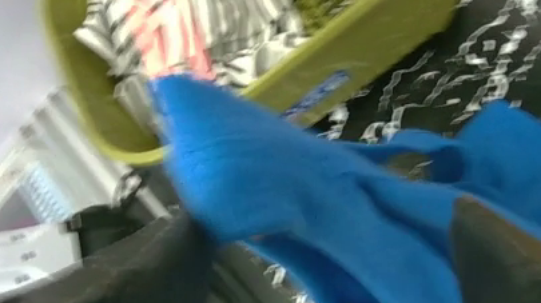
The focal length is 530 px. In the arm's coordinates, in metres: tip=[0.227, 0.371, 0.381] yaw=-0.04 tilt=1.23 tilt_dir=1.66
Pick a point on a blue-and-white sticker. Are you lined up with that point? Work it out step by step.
Blue-and-white sticker: pixel (338, 79)
Spot straight below the gripper: (475, 287)
Offset right in the picture ≈ -0.098 m
Offset up in the picture ≈ 0.183 m
Picture right, in the arm's axes = (cos(yaw), sin(yaw)) = (cos(-0.04), sin(-0.04)) = (0.999, -0.040)
Picture up, in the arm's axes = (-sin(yaw), cos(yaw)) = (0.040, 0.999)
Move = offset right × picture right + offset up × picture up = -0.098 × (0.999, -0.040) + 0.183 × (0.040, 0.999) = (-0.091, 0.187) m
Target = tip + move = (0.227, 0.371) + (-0.091, 0.187) = (0.136, 0.558) m
Distance to move = √((-0.091)² + 0.187²) = 0.208 m
Lined up (within 0.02 m)? 0.208 ≥ 0.02, so no
